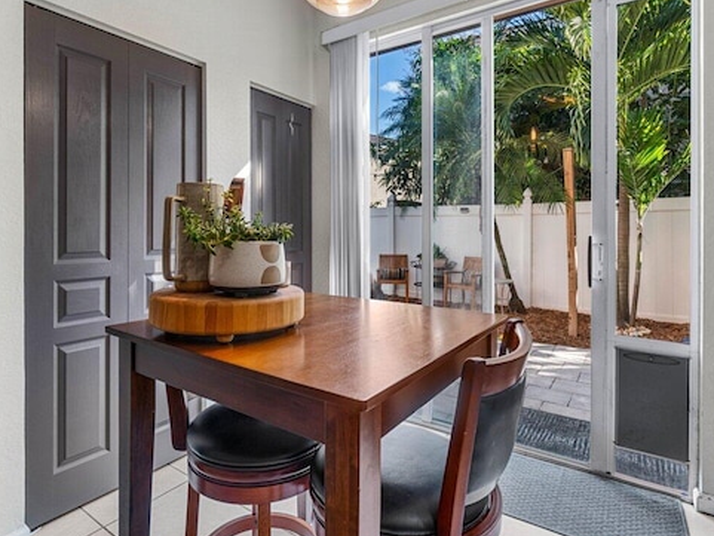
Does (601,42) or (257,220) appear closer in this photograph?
(257,220)

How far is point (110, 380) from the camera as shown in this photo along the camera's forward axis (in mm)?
2153

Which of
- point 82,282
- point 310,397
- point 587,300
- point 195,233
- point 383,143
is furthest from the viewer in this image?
point 587,300

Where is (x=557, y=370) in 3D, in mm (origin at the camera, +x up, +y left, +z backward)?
(-842, -1648, -3970)

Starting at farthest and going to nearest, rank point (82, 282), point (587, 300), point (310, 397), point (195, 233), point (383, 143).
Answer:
1. point (587, 300)
2. point (383, 143)
3. point (82, 282)
4. point (195, 233)
5. point (310, 397)

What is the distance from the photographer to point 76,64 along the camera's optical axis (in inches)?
77.2

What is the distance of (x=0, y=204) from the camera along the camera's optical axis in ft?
5.59

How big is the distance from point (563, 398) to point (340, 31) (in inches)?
117

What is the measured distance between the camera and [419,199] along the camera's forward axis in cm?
303

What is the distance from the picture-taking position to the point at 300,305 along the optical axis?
114cm

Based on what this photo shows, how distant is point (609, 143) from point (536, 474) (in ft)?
5.58

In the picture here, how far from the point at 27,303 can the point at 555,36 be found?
12.0 ft

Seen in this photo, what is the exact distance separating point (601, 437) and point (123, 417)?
226 centimetres

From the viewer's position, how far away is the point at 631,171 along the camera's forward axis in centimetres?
235

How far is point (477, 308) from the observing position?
2874 millimetres

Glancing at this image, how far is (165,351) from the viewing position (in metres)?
1.03

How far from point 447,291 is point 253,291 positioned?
2.08m

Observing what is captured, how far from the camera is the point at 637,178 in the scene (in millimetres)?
2335

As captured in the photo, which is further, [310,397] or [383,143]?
[383,143]

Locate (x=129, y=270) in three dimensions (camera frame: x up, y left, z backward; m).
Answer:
(-0.01, 1.09, -2.21)

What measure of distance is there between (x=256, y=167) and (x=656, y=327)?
7.69ft

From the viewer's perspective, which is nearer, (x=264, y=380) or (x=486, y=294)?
(x=264, y=380)

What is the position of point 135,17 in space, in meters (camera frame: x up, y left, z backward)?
(1.18, 1.04, -2.14)
